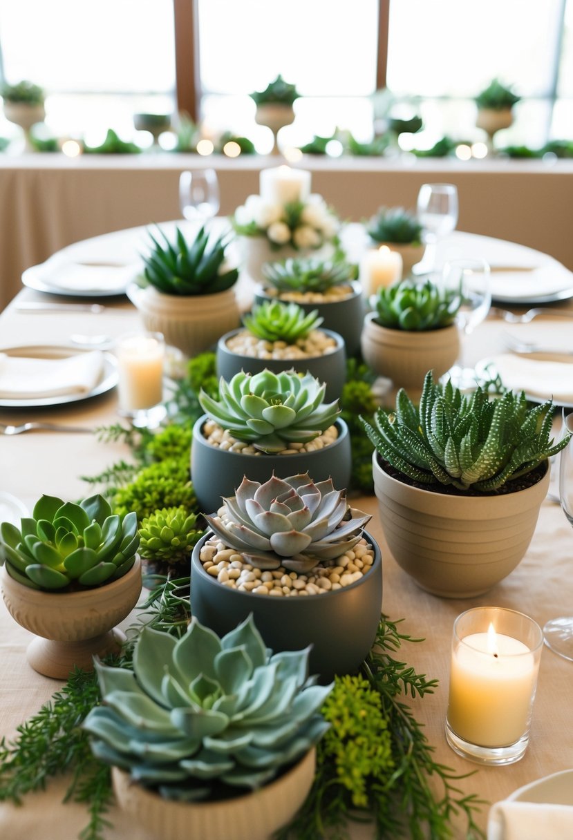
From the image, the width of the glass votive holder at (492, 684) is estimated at 2.7 inches.
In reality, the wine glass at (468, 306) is 2.7 inches wide.
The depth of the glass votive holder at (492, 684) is 38.5 inches.
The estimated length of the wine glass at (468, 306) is 7.0 inches.
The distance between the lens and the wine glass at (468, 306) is 65.3 inches.
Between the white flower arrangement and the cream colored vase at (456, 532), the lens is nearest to the cream colored vase.
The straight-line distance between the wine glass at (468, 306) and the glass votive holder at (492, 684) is 30.5 inches.
